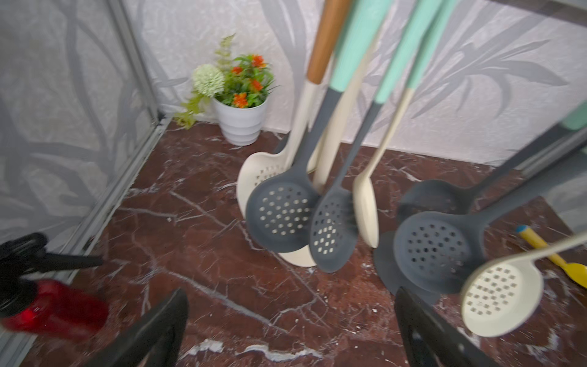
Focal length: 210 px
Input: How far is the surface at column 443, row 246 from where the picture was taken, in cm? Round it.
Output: The surface at column 443, row 246 sits about 28 centimeters away.
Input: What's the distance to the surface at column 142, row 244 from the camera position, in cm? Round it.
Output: The surface at column 142, row 244 sits about 35 centimeters away.
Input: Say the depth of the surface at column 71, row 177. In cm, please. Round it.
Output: Somewhere near 38 centimeters.
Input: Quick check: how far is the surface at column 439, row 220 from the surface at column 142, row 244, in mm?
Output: 470 millimeters or so.
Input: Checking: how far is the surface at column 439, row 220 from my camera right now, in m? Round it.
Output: 0.28 meters from the camera.
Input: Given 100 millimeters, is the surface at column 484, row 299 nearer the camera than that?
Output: no
